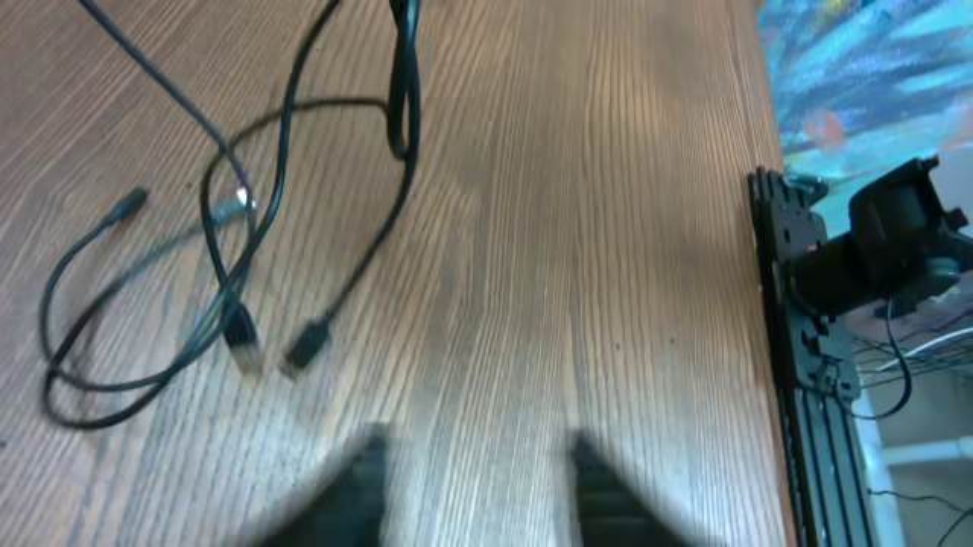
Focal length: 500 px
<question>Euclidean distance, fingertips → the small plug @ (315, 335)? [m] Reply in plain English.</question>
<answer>The Euclidean distance from the gripper fingertips to the small plug @ (315, 335) is 0.268 metres.</answer>
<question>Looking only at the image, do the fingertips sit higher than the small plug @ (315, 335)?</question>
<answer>No.</answer>
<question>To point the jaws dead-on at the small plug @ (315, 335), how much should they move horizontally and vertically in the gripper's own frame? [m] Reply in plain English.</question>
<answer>Aligning the claw with the small plug @ (315, 335) in the gripper frame takes 0.117 metres to the left and 0.113 metres down.</answer>
